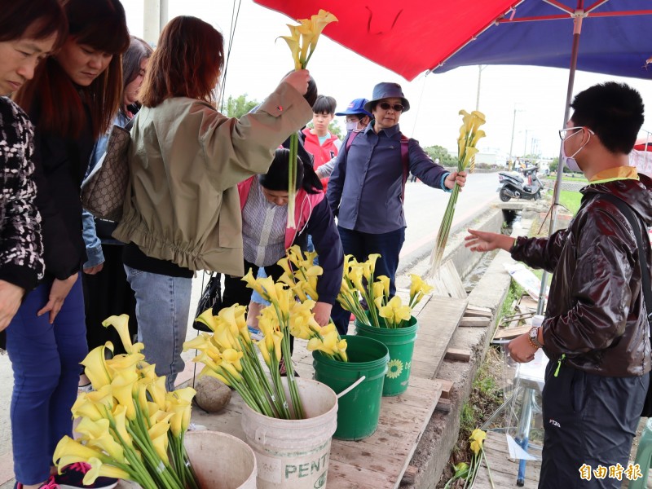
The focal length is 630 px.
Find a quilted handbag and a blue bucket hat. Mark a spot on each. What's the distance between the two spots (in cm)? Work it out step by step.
Quilted handbag: pixel (109, 178), depth ≈ 209.1 cm
Blue bucket hat: pixel (387, 94), depth ≈ 339.0 cm
Gap across the image ≈ 121.0 cm
Depth gap = 339.0 − 209.1 = 129.9 cm
Total distance = √(gap across the image² + depth gap²) = √(121.0² + 129.9²) = 177.5 cm
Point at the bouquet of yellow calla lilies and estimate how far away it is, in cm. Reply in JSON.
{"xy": [301, 57], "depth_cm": 201.0}
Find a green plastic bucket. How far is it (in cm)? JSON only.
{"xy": [363, 393], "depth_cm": 229.1}
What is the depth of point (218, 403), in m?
2.439
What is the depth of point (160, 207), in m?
2.051
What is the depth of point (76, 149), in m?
1.947
